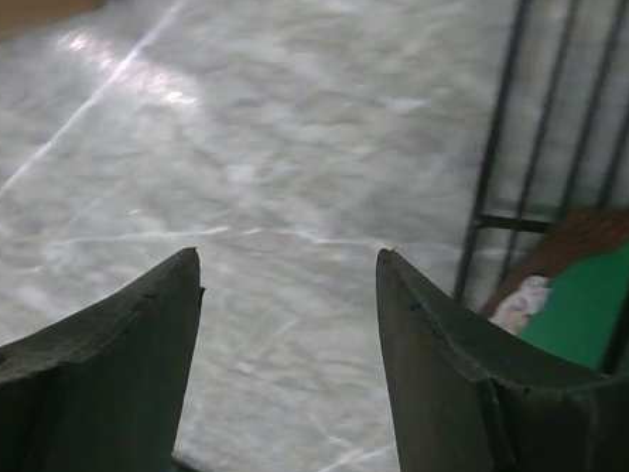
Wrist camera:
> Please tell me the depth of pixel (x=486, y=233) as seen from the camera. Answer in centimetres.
Depth: 24.7cm.
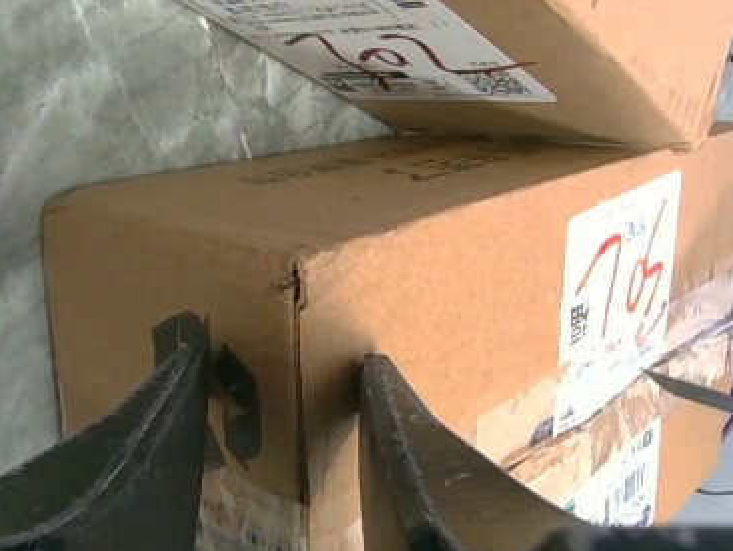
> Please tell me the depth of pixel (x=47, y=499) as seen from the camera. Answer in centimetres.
Depth: 7.7cm.
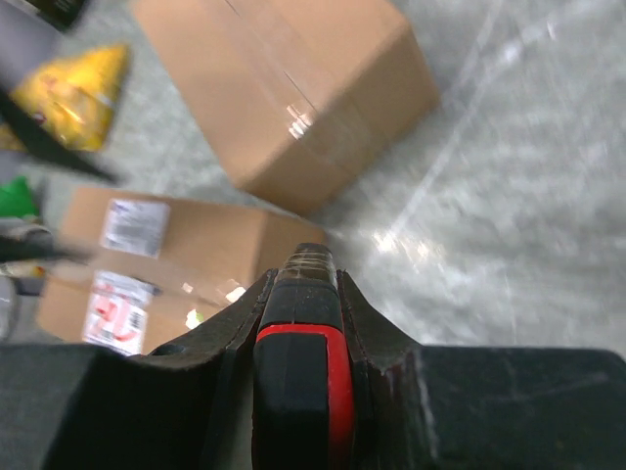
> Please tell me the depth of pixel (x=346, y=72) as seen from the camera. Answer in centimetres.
Depth: 25.0cm.
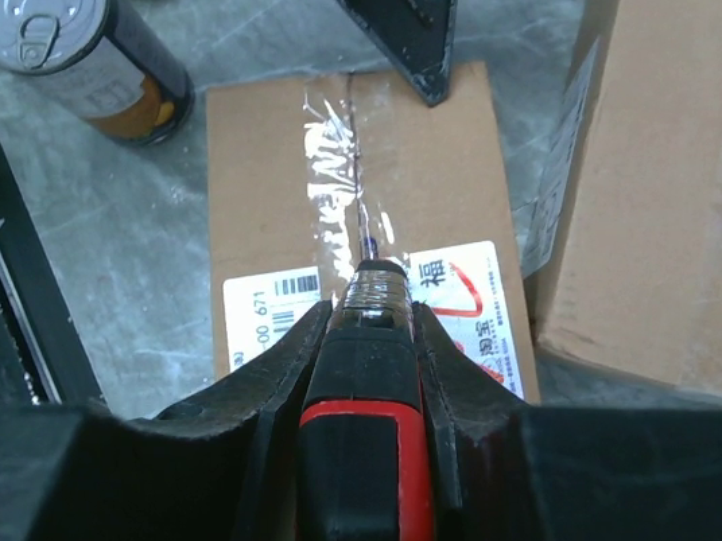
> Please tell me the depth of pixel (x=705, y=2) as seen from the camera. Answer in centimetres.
Depth: 24.1cm.
